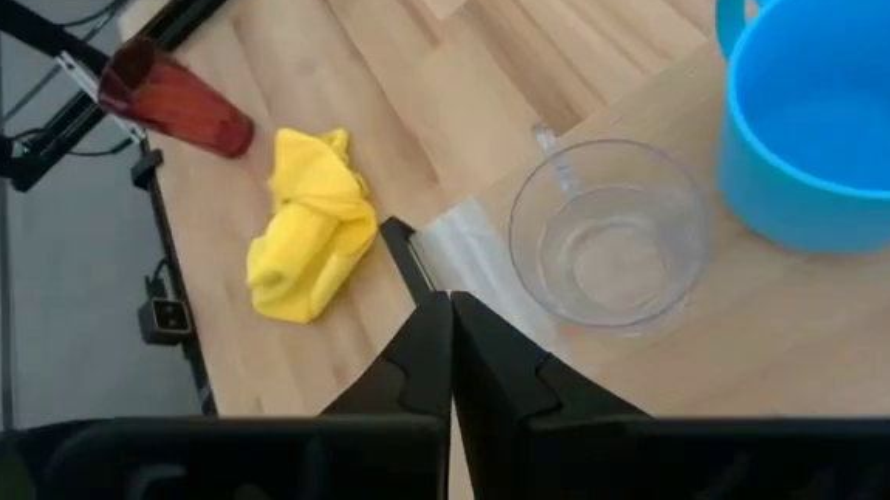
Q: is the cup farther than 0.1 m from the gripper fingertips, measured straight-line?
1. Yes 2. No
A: 1
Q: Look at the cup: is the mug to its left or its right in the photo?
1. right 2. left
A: 1
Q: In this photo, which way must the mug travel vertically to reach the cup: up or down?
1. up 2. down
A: 2
